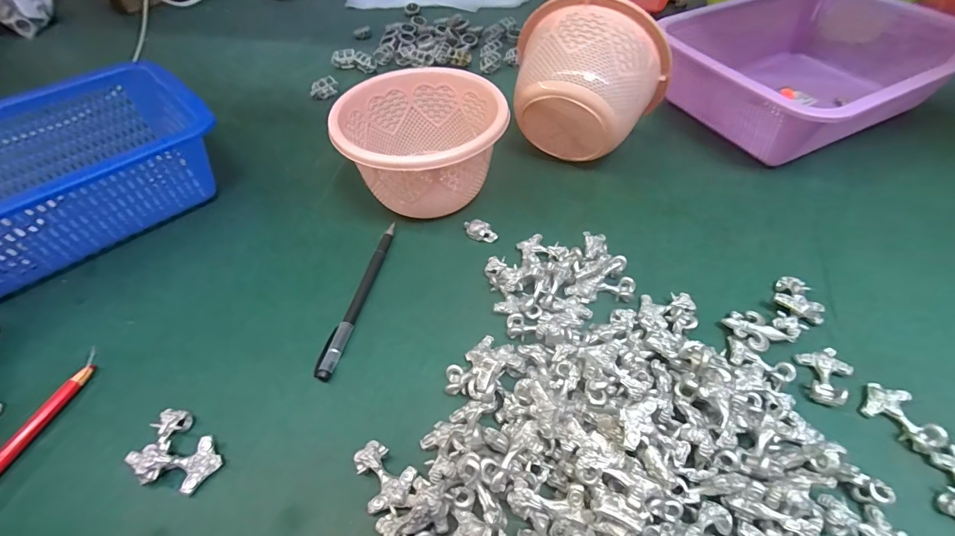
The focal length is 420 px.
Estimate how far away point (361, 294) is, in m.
0.334
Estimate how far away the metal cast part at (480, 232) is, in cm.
37.7
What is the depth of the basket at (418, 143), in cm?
39.6
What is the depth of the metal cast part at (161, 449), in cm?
25.5
